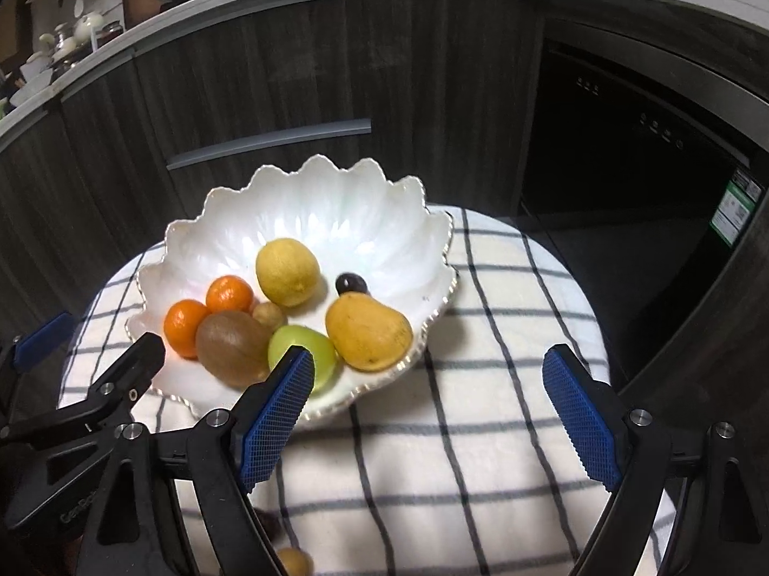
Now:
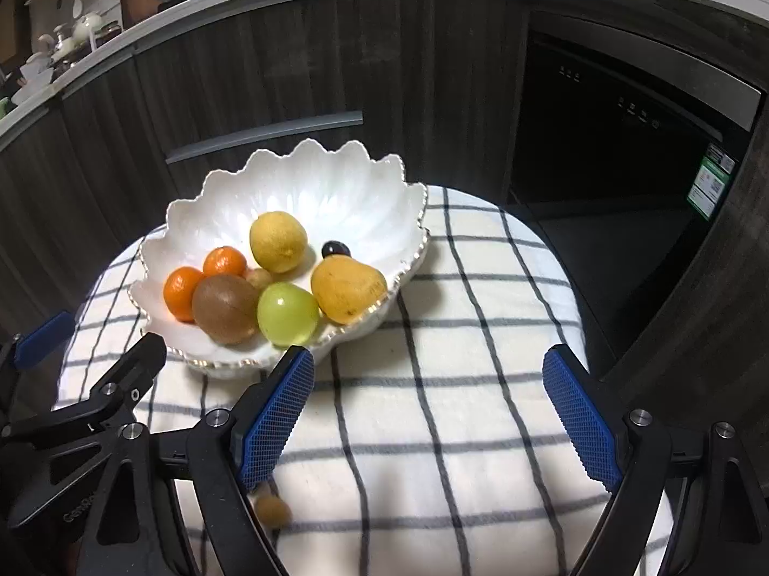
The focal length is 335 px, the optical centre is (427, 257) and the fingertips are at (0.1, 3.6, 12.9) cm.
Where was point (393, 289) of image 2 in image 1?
[422, 340]
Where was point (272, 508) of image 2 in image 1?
[294, 561]
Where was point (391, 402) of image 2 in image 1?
[415, 450]
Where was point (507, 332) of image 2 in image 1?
[534, 373]
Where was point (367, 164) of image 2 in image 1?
[382, 185]
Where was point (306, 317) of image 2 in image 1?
[322, 362]
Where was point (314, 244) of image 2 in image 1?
[327, 274]
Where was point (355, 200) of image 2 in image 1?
[369, 225]
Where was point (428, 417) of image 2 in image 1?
[455, 466]
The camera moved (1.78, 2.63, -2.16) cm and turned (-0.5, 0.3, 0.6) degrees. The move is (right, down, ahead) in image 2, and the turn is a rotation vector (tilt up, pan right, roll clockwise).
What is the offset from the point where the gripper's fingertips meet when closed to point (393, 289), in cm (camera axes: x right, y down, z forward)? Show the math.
In image 1: (422, 340)
Lens distortion: small
With the camera's turn undone = (422, 340) rotated by (0.5, -0.3, -0.6) degrees = (421, 337)
Parallax in y = 337 - 289 = 48 px
Pixels from centre = 337 - 257 = 80 px
Depth = (focal length * move down - pixels from centre * move ahead) / parallax = (335 * 2.63 - 80 * (-2.16)) / 48 = (881.05 - (-172.8)) / 48 = 1053.85 / 48 = 22.0 cm
Right of the camera = (x - centre x) * depth / focal length = (393 - 427) * 22.0 / 335 = -2.2 cm
Down from the camera = (y - centre y) * depth / focal length = (289 - 257) * 22.0 / 335 = 2.1 cm
From the fingertips = (right, down, depth) - fingertips = (-2.2, 2.1, 22.0) - (0.1, 3.6, 12.9) = (-2.3, -1.5, 9.1) cm
Between the fingers? no
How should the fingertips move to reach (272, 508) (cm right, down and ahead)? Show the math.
In image 1: (294, 561)
Lens distortion: too large to triangulate
Depth by eye ≈ 15.2 cm
Right of the camera ≈ -10.0 cm
Down from the camera ≈ 16.2 cm
From the fingertips = (right, down, depth) - fingertips = (-10.0, 16.2, 15.2) - (0.1, 3.6, 12.9) = (-10.1, 12.6, 2.3) cm
Between the fingers? no
